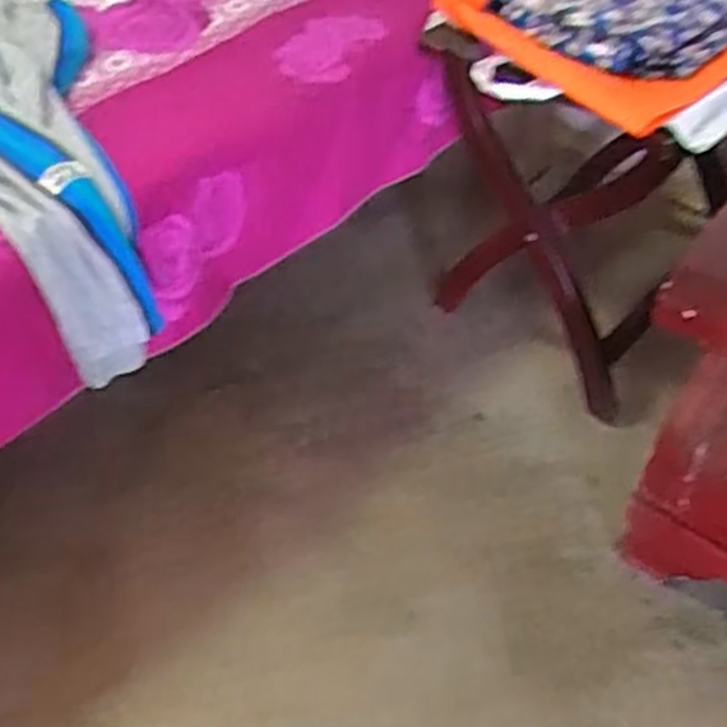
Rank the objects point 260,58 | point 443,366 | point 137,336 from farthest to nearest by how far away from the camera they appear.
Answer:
point 443,366 > point 260,58 > point 137,336

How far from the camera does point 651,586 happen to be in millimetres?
1249

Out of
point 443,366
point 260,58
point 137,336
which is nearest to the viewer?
point 137,336

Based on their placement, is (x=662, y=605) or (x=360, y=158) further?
(x=360, y=158)

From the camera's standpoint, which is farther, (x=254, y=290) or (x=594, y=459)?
(x=254, y=290)

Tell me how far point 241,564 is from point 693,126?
868 mm

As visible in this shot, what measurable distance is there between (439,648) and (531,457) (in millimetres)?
349

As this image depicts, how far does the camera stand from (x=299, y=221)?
1338 millimetres

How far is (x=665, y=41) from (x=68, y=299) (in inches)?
30.95

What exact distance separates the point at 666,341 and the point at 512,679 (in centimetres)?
58.4

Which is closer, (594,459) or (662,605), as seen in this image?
(662,605)

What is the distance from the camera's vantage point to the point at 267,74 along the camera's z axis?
4.356 feet

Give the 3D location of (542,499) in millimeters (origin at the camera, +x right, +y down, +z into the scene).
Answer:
(279, 211, 1359)

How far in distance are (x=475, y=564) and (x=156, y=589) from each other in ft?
1.52

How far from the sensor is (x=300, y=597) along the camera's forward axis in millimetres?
1286

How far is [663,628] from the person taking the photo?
1209 millimetres

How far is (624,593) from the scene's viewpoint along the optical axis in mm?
1242

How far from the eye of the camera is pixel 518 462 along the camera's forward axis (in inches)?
55.20

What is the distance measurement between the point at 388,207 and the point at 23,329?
817 mm

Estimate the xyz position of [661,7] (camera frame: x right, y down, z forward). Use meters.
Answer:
(0.387, -0.464, 1.106)

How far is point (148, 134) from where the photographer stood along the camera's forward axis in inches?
49.50

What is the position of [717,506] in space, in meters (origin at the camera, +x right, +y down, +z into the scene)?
(0.435, 0.176, 1.063)

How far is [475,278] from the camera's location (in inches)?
59.26
